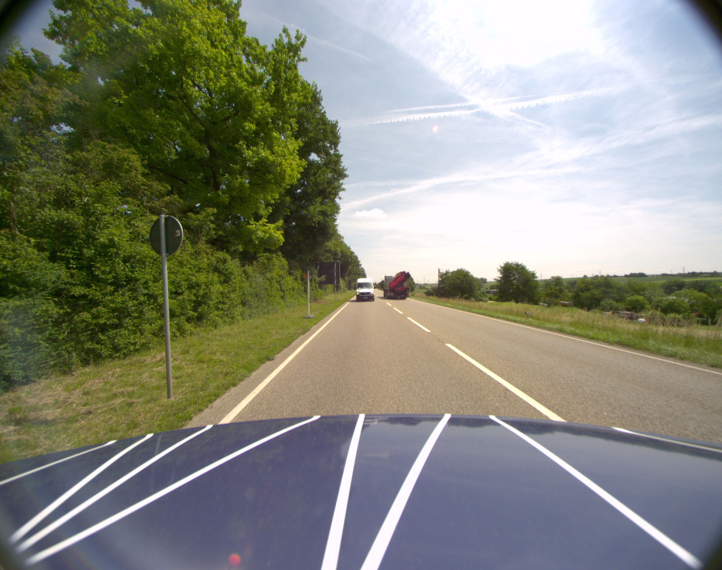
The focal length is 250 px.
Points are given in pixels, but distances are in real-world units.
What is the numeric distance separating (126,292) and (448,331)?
9.27 m

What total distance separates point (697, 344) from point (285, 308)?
1747cm

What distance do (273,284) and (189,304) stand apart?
7.25m

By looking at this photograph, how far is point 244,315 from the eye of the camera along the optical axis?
1109cm

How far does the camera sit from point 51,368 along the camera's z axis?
167 inches

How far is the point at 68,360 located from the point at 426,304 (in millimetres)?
22348

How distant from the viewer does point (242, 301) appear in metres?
11.1

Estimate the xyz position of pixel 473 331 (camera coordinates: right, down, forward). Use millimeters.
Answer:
(4116, 1602, 9367)

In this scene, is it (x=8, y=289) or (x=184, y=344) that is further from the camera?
(x=184, y=344)

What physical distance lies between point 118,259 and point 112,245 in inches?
13.8

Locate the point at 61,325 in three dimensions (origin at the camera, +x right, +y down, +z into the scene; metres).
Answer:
(-5.42, 0.67, 4.56)

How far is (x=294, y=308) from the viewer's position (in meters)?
18.6

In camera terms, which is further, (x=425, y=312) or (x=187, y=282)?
(x=425, y=312)

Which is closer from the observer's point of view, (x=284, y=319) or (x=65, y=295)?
(x=65, y=295)

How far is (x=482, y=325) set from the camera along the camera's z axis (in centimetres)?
1085

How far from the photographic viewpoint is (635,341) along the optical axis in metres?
8.43

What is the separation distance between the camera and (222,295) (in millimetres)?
9454

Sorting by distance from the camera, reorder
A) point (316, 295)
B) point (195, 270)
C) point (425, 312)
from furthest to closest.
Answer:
point (316, 295) → point (425, 312) → point (195, 270)

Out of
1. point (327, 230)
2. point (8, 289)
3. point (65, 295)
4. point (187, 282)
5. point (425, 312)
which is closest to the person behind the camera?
point (8, 289)

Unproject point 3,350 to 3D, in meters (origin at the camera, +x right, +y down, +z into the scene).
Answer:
(-5.03, 0.88, 3.55)

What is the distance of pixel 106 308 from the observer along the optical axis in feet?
16.3

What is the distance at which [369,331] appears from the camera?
9.40 metres

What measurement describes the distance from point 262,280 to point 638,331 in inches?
624
